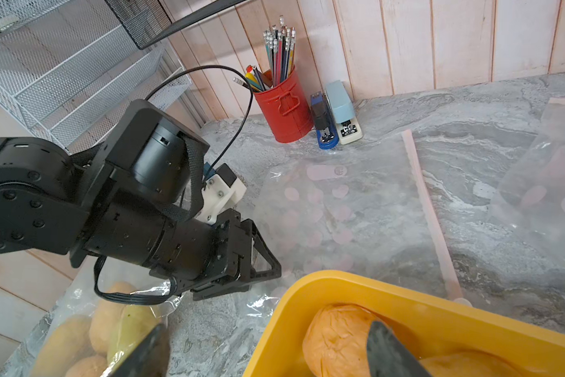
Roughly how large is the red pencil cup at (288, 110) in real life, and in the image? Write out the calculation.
Real span ~ 11.0 cm
Edges: (276, 86), (301, 137)
Span in the image = sqrt((301 - 276)**2 + (137 - 86)**2) = 57 px
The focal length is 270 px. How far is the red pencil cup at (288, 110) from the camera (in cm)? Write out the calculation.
Depth = focal length * real span / span in the image = 270 * 11.0 / 57 = 52.1 cm
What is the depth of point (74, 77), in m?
0.531
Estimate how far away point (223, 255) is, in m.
0.260
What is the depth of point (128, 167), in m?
0.202
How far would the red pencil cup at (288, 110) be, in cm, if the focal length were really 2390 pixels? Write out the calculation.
Depth = focal length * real span / span in the image = 2390 * 11.0 / 57 = 461.2 cm
